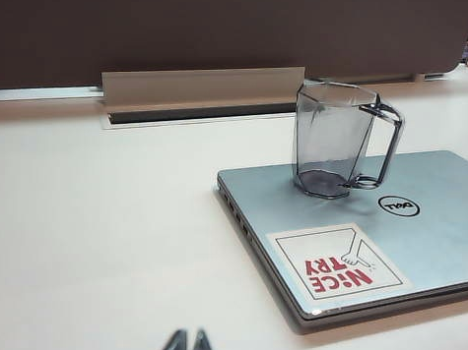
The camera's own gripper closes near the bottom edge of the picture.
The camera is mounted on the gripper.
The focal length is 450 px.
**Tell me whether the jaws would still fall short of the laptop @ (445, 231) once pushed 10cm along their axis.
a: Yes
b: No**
a

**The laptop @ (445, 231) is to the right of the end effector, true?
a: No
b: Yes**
b

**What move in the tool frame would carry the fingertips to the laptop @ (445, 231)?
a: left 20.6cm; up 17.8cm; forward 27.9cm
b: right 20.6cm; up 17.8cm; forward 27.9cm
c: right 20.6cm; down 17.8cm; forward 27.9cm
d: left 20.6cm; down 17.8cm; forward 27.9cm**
c

